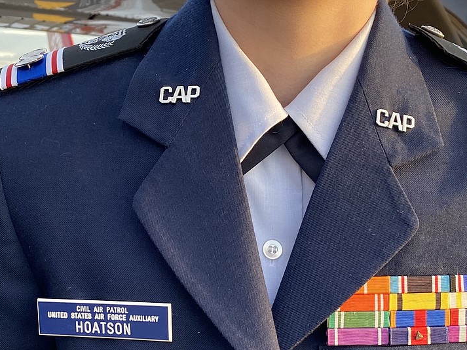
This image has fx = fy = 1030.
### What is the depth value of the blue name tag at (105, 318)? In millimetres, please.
590 millimetres

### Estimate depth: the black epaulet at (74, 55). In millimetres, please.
649 millimetres

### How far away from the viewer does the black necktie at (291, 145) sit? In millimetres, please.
597 millimetres

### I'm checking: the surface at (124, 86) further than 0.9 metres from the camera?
nope

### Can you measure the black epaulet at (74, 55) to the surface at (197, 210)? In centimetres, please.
14.2 centimetres

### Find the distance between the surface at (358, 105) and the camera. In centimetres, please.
59.9 centimetres

